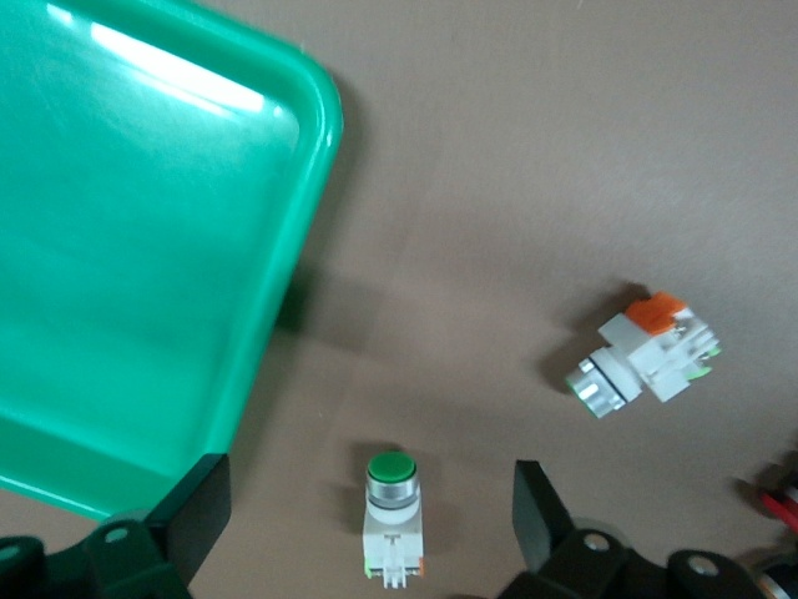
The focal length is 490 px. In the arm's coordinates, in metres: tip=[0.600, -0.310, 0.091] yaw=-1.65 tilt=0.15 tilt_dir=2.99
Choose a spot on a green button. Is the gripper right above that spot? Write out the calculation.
Green button: at (394, 467)
Where the gripper would land: (385, 382)
Error right in the picture ≈ 0.005 m
Error up in the picture ≈ -0.040 m
Picture right, in the arm's axes = (cos(yaw), sin(yaw)) = (cos(-1.65), sin(-1.65)) = (-0.079, -0.997)
Picture up, in the arm's axes = (-sin(yaw), cos(yaw)) = (0.997, -0.079)
Move = error right × picture right + error up × picture up = 0.005 × (-0.079, -0.997) + (-0.040) × (0.997, -0.079) = (-0.040, -0.002) m
Goal = tip + move = (0.600, -0.310) + (-0.040, -0.002) = (0.560, -0.312) m
Distance to move = √((-0.040)² + (-0.002)²) = 0.040 m
Lined up (within 0.02 m)? 0.040 ≥ 0.02, so no
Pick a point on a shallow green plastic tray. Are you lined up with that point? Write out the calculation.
Shallow green plastic tray: at (170, 136)
Where the gripper would land: (385, 382)
Error right in the picture ≈ -0.094 m
Error up in the picture ≈ 0.124 m
Picture right, in the arm's axes = (cos(yaw), sin(yaw)) = (cos(-1.65), sin(-1.65)) = (-0.079, -0.997)
Picture up, in the arm's axes = (-sin(yaw), cos(yaw)) = (0.997, -0.079)
Move = error right × picture right + error up × picture up = -0.094 × (-0.079, -0.997) + 0.124 × (0.997, -0.079) = (0.131, 0.084) m
Goal = tip + move = (0.600, -0.310) + (0.131, 0.084) = (0.731, -0.226) m
Distance to move = √(0.131² + 0.084²) = 0.156 m
Lined up (within 0.02 m)? 0.156 ≥ 0.02, so no
